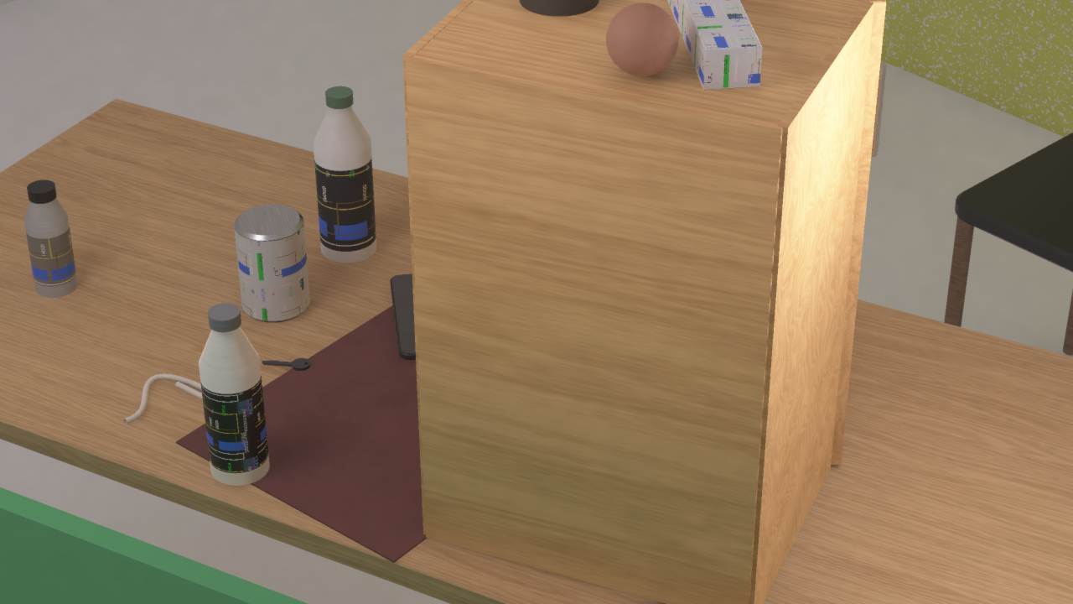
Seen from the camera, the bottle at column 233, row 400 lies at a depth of 190cm.
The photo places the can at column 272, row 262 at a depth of 215cm.
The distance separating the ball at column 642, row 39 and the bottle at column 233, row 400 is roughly 58cm.
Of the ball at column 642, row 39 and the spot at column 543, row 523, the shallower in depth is the ball at column 642, row 39.
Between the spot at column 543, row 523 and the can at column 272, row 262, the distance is 50cm.
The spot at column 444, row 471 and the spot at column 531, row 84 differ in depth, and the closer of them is the spot at column 531, row 84.
